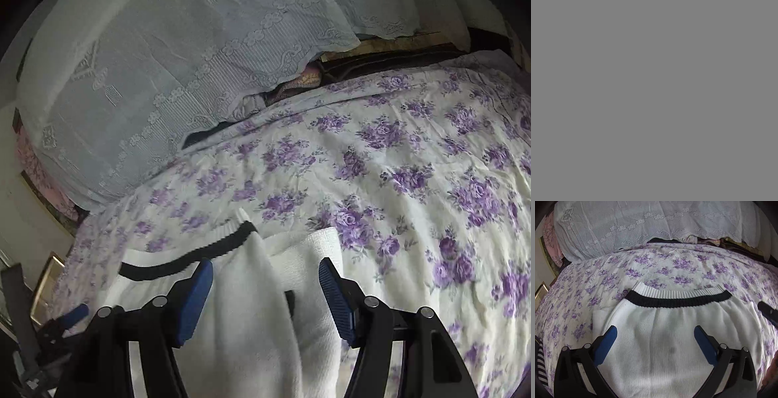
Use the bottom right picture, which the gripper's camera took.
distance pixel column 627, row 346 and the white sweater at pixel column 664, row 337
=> 6.6 cm
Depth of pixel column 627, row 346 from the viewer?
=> 14.6 cm
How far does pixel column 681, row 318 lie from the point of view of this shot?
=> 16.9 cm
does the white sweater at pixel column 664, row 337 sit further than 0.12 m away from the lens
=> yes
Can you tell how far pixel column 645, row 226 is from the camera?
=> 41.4 cm
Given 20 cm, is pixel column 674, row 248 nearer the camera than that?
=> no
